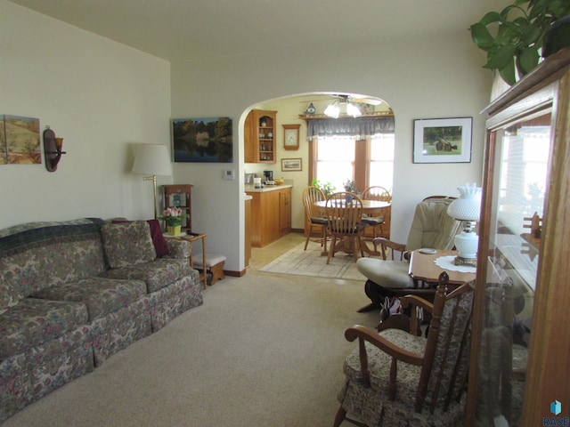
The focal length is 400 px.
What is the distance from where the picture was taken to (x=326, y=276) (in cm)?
488

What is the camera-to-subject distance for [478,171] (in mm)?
3920

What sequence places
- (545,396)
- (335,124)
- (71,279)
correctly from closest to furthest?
(545,396), (71,279), (335,124)

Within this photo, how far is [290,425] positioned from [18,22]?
11.5 feet

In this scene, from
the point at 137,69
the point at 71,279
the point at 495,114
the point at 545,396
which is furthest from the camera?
the point at 137,69

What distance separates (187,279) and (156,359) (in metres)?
1.00

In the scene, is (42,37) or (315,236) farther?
(315,236)

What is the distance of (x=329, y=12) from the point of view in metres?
3.26

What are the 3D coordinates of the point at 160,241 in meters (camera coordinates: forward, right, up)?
(3.81, -1.20, -0.27)

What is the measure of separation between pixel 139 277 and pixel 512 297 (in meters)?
2.91

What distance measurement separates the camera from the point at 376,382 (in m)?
1.76

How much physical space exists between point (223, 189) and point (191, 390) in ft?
9.04

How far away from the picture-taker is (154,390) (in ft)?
8.00

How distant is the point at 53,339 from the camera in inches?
95.0

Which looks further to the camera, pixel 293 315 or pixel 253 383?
pixel 293 315

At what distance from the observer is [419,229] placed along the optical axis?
372 cm

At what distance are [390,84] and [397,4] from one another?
1.03 meters

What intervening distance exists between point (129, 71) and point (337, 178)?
4.27 meters

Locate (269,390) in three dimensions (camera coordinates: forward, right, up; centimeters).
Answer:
(246, -10, -110)

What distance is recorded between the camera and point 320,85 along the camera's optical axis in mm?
4324

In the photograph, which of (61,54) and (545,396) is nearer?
(545,396)

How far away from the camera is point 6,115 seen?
3.02 meters

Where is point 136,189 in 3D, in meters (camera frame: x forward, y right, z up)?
(4.39, -1.65, 0.26)
